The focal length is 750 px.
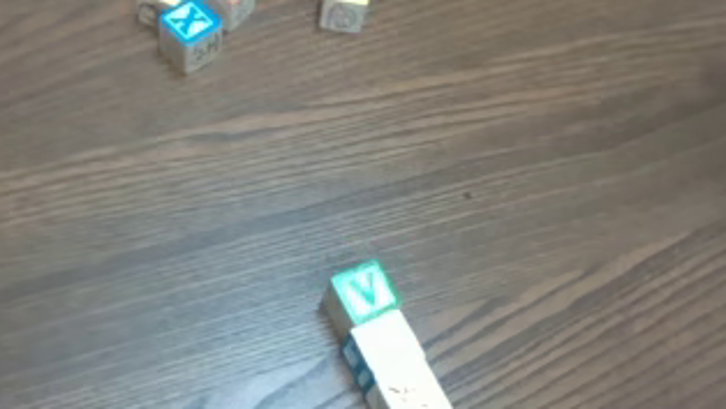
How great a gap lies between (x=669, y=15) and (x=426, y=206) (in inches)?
11.16

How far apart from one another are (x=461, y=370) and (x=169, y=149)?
8.54 inches

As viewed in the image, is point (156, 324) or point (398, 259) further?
point (398, 259)

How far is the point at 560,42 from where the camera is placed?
567mm

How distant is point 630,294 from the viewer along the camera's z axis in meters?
0.47

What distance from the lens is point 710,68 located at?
585 mm

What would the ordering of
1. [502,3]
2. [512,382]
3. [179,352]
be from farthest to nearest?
[502,3] → [512,382] → [179,352]

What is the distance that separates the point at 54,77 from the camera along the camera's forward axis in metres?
0.46

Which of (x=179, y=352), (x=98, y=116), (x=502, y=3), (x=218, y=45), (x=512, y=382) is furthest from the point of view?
(x=502, y=3)

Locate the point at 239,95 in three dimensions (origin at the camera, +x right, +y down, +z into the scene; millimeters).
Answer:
(-81, -71, 485)

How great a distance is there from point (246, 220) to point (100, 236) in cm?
8.4

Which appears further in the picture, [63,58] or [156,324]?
[63,58]

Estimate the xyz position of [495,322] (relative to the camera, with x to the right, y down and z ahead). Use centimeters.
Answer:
(7.6, 6.9, 44.4)

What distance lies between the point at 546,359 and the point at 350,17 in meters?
0.26

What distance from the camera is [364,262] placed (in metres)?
0.44

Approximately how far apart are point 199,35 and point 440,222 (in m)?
0.19

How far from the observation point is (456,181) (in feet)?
1.60

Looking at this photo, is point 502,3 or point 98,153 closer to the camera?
point 98,153

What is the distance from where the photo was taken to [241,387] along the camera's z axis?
0.39m

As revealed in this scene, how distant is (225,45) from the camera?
503mm

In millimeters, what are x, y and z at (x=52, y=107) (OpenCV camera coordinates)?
(-193, -60, 452)

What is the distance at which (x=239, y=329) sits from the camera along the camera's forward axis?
0.41m

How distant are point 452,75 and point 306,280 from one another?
192 millimetres
